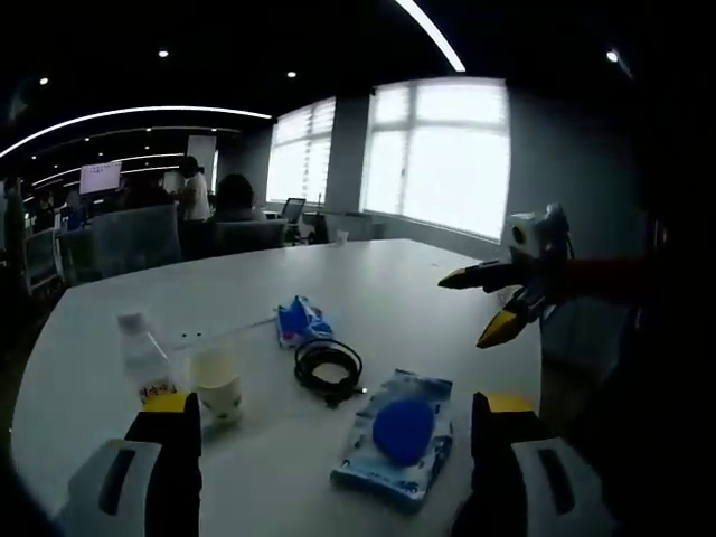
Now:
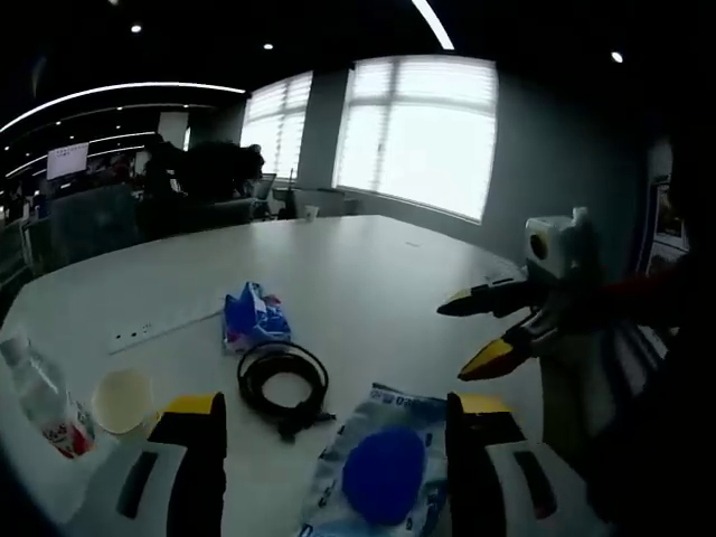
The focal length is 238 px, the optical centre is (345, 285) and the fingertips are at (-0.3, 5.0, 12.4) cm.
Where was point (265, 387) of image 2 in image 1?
[315, 372]
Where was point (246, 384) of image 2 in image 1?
[301, 368]
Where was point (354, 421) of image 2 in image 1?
[380, 393]
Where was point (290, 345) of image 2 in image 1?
[333, 342]
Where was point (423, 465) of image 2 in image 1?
[432, 426]
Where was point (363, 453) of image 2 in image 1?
[387, 414]
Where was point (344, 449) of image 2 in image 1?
[373, 410]
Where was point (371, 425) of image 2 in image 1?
[394, 395]
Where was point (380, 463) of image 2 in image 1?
[400, 421]
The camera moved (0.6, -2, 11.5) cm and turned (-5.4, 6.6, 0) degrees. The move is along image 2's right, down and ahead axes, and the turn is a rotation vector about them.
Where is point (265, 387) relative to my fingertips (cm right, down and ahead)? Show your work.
In image 1: (315, 372)
Lens distortion: too large to triangulate
Depth ≈ 27.2 cm
Right of the camera ≈ -10.2 cm
Down from the camera ≈ 13.1 cm
From the fingertips = (right, down, depth) - fingertips = (-10.2, 13.1, 27.2) - (-0.3, 5.0, 12.4) = (-9.9, 8.1, 14.8) cm
Between the fingers? no
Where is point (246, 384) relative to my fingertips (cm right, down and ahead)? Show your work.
In image 1: (301, 368)
Lens distortion: too large to triangulate
Depth ≈ 25.6 cm
Right of the camera ≈ -12.2 cm
Down from the camera ≈ 12.2 cm
From the fingertips = (right, down, depth) - fingertips = (-12.2, 12.2, 25.6) - (-0.3, 5.0, 12.4) = (-11.9, 7.2, 13.2) cm
Between the fingers? no
